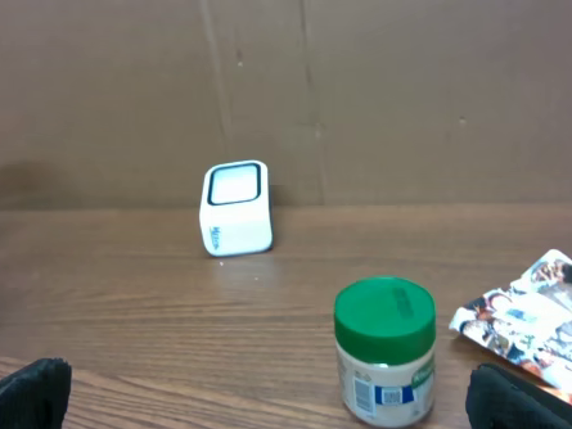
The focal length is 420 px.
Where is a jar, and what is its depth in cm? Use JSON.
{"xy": [383, 307], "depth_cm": 27.2}
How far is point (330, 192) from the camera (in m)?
0.644
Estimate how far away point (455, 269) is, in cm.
44.4
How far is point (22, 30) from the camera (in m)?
0.705
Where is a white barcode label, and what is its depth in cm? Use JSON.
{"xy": [364, 396], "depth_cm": 27.4}
